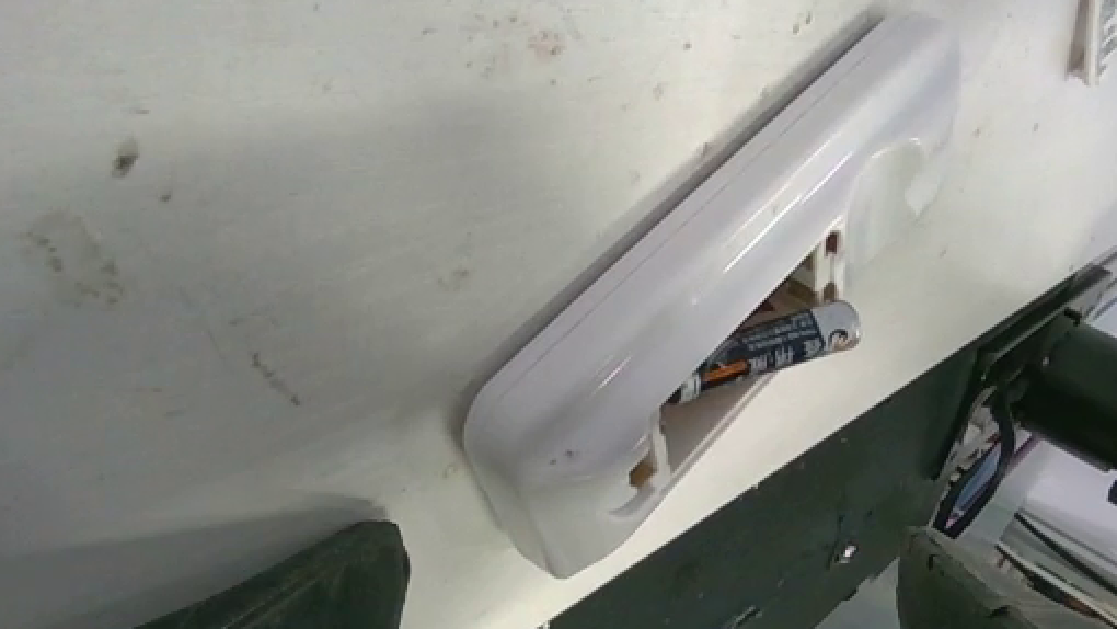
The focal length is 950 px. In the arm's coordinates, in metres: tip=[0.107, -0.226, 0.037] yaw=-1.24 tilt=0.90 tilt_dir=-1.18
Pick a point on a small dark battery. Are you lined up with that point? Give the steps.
Small dark battery: pixel (782, 342)
Where the gripper would land if lowered vertically: (588, 501)
Offset right in the picture ≈ 0.049 m
Offset up in the picture ≈ 0.002 m
Picture right, in the arm's axes = (cos(yaw), sin(yaw)) = (cos(-1.24), sin(-1.24)) = (0.325, -0.946)
Picture up, in the arm's axes = (-sin(yaw), cos(yaw)) = (0.946, 0.325)
Move = offset right · picture right + offset up · picture up = 0.049 · (0.325, -0.946) + 0.002 · (0.946, 0.325) = (0.018, -0.046) m
Goal = tip + move = (0.107, -0.226) + (0.018, -0.046) = (0.125, -0.272) m
Length of the move = √(0.018² + (-0.046)²) = 0.049 m
Lined up (within 0.02 m)? 0.049 ≥ 0.02, so no
